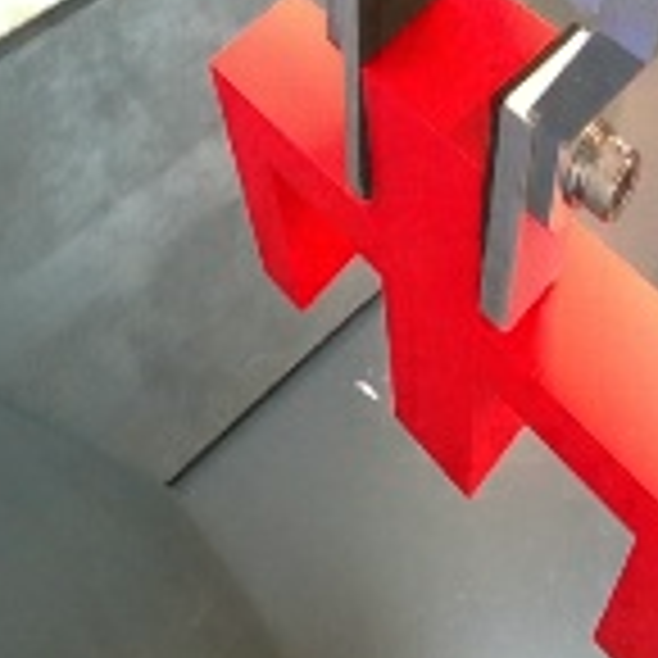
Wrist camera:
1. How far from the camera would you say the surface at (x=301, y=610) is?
0.391 metres, roughly.
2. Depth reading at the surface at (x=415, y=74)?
Estimated at 0.140 metres.
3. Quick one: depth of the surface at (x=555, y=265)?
It's 0.149 metres away.
